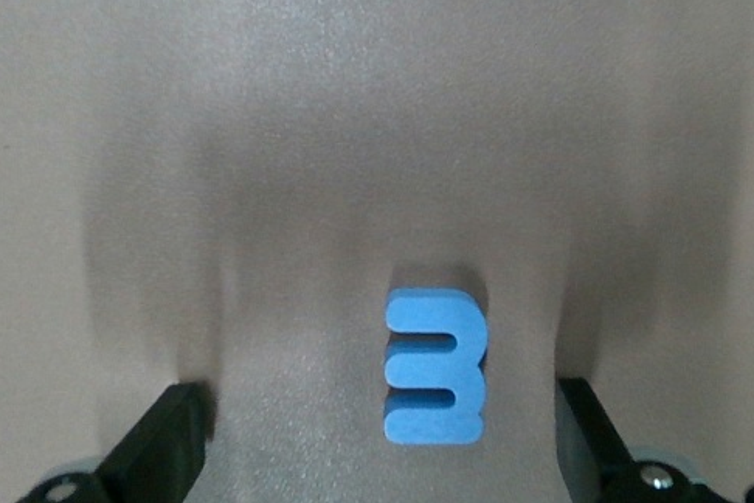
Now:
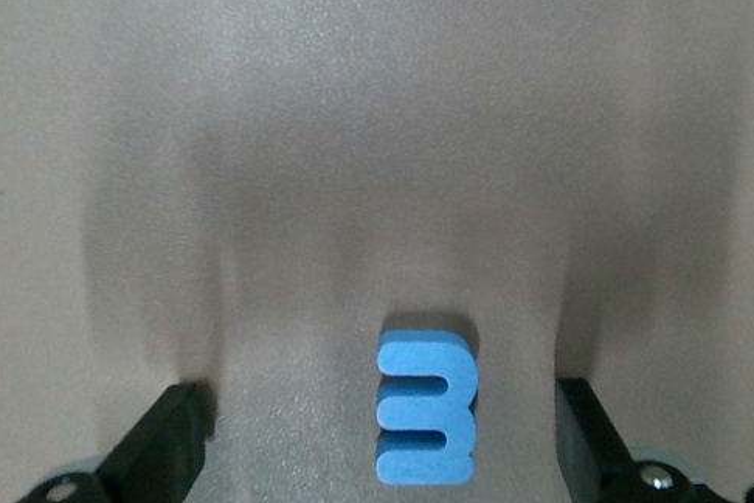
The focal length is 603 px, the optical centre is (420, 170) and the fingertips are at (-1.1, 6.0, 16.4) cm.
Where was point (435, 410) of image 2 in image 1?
[444, 368]
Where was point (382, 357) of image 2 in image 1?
[390, 314]
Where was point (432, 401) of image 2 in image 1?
[441, 358]
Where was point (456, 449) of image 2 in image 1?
[465, 408]
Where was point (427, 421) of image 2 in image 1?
[436, 379]
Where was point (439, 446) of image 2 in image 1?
[448, 404]
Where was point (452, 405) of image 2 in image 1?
[461, 363]
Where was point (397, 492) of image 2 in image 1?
[405, 454]
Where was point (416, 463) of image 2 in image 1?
[425, 422]
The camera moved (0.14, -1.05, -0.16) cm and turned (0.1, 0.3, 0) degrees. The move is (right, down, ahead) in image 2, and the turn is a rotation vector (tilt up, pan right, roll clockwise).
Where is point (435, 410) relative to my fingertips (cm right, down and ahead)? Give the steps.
Match in image 1: (444, 368)
Lens distortion: small
Corrected for the turn = (444, 368) rotated by (-0.1, -0.3, 0) degrees = (441, 369)
Parallax in y = 369 − 410 = -41 px
Pixels from centre = 369 − 170 = 199 px
Depth = (focal length × move down − pixels from centre × move ahead) ÷ parallax = (603 × (-1.05) − 199 × (-0.16)) ÷ (-41) = (-633.15 − (-31.84)) ÷ (-41) = -601.31 ÷ (-41) = 14.7 cm
Right of the camera = (x − centre x) × depth ÷ focal length = (435 − 420) × 14.7 ÷ 603 = 0.4 cm
Down from the camera = (y − centre y) × depth ÷ focal length = (410 − 170) × 14.7 ÷ 603 = 5.9 cm
Offset = (right, down, depth) − fingertips = (0.4, 5.9, 14.7) − (-1.1, 6.0, 16.4) = (1.5, -0.1, -1.7) cm
Between the fingers? yes
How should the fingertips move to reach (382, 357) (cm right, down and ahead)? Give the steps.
Match in image 1: (390, 314)
Lens distortion: small
Corrected for the turn = (390, 314) rotated by (-0.1, -0.3, 0) degrees = (387, 315)
Parallax in y = 315 − 357 = -42 px
Pixels from centre = 315 − 170 = 145 px
Depth = (focal length × move down − pixels from centre × move ahead) ÷ parallax = (603 × (-1.05) − 145 × (-0.16)) ÷ (-42) = (-633.15 − (-23.2)) ÷ (-42) = -609.95 ÷ (-42) = 14.5 cm
Right of the camera = (x − centre x) × depth ÷ focal length = (382 − 420) × 14.5 ÷ 603 = -0.9 cm
Down from the camera = (y − centre y) × depth ÷ focal length = (357 − 170) × 14.5 ÷ 603 = 4.5 cm
Offset = (right, down, depth) − fingertips = (-0.9, 4.5, 14.5) − (-1.1, 6.0, 16.4) = (0.2, -1.5, -1.9) cm
Between the fingers? maybe
